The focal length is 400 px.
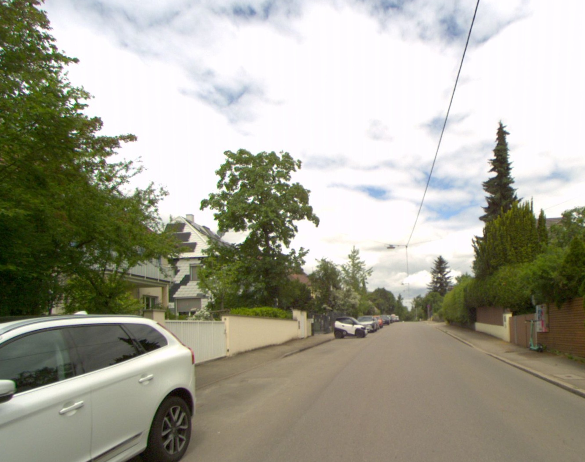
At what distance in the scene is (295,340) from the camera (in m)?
24.4

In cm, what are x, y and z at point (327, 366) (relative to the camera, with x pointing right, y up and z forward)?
(117, -451, 1295)

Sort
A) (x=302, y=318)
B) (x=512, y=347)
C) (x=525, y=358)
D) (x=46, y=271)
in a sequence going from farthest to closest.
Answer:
1. (x=302, y=318)
2. (x=512, y=347)
3. (x=525, y=358)
4. (x=46, y=271)

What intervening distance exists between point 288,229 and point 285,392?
17.1 meters

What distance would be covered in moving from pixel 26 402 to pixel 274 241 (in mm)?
23438

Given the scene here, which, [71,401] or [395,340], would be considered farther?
[395,340]

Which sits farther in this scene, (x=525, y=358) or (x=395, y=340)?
(x=395, y=340)

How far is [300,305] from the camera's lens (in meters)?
48.2

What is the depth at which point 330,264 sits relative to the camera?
4812 cm

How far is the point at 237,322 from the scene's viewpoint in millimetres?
16829

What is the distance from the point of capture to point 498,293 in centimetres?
1764

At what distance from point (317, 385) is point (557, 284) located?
7.96m

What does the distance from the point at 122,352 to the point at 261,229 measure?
782 inches

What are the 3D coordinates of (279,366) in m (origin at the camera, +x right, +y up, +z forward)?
(-0.45, -4.76, 13.94)

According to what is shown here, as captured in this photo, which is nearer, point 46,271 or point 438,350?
point 46,271

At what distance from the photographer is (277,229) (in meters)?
26.8

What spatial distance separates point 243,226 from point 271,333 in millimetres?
10703

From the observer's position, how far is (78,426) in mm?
3311

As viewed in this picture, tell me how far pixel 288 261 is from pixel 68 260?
703 inches

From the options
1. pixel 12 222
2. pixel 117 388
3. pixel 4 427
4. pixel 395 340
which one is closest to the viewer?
pixel 4 427

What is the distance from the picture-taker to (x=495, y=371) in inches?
393

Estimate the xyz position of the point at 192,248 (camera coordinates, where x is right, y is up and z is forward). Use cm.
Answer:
(-833, -186, 3835)

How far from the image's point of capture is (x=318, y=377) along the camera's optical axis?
35.1 feet
